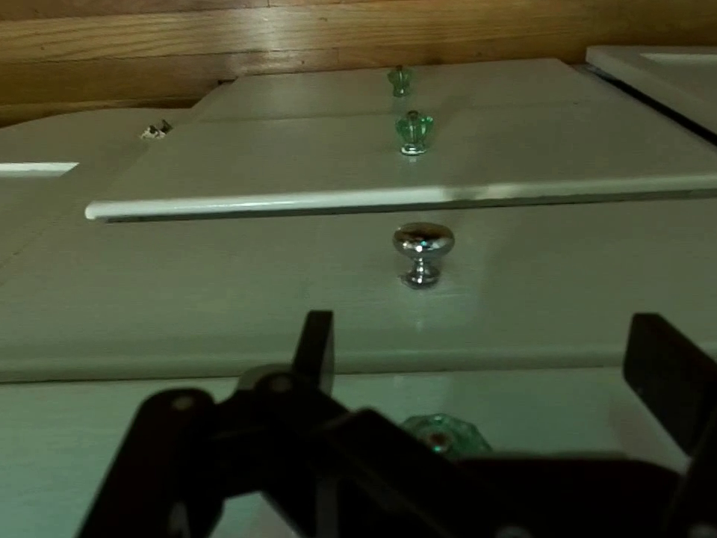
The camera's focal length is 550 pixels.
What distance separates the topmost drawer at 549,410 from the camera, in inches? about 7.5 in
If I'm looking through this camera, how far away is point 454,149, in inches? about 17.3 in
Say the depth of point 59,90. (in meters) about 0.847 m
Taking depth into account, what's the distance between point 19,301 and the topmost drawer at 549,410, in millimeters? about 268 mm
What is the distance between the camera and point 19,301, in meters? about 0.293 m
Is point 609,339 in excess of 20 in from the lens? nope
